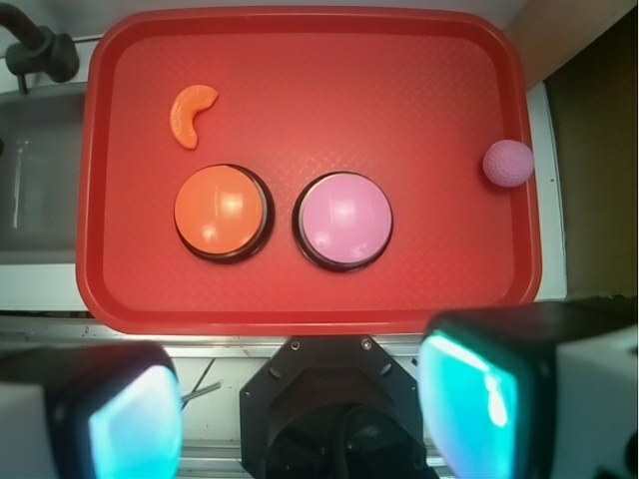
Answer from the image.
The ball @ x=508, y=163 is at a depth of 0.284 m.
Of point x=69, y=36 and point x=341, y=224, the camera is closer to point x=341, y=224.
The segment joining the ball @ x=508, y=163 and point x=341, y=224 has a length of 0.159 m.
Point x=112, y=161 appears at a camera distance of 0.318 m.
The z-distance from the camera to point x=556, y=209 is 0.314 m.
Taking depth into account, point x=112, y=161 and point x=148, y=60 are 0.111 m apart.
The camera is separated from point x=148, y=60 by 0.324 m.
